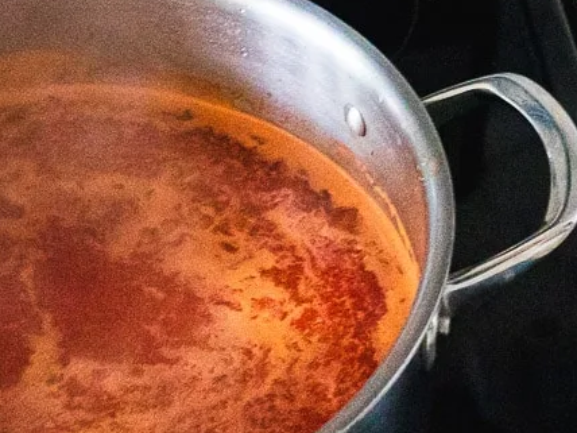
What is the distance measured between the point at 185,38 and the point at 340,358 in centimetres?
20

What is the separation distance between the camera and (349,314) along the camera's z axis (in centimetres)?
85

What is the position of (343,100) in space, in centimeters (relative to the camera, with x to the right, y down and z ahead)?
(3, -6, 85)

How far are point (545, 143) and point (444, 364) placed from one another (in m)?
0.13

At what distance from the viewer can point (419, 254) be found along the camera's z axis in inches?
29.5

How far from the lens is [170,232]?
0.90 meters

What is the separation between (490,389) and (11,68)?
0.34 metres

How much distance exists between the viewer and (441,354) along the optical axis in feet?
2.69

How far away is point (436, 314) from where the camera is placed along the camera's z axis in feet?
2.13

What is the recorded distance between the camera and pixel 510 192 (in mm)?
877

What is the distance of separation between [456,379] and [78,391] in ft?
0.60

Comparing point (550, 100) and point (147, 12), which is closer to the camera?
point (550, 100)

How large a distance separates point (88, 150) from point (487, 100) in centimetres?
23

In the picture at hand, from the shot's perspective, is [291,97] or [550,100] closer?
[550,100]

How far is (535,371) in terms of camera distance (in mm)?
798

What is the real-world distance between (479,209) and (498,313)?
68 mm

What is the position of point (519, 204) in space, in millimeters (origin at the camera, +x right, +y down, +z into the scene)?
(122, -6, 870)

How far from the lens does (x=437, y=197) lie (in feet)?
2.29

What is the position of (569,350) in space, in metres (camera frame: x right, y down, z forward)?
(0.14, 0.06, 0.80)

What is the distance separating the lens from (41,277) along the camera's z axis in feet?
2.88
